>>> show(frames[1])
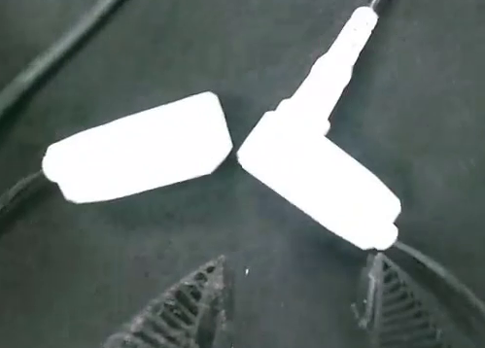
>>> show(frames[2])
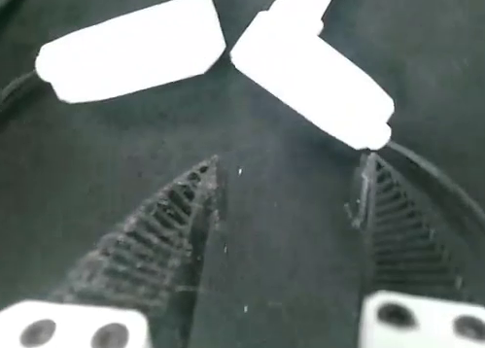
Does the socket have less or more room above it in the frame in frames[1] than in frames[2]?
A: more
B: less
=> A
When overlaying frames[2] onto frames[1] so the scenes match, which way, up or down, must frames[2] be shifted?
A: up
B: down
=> B
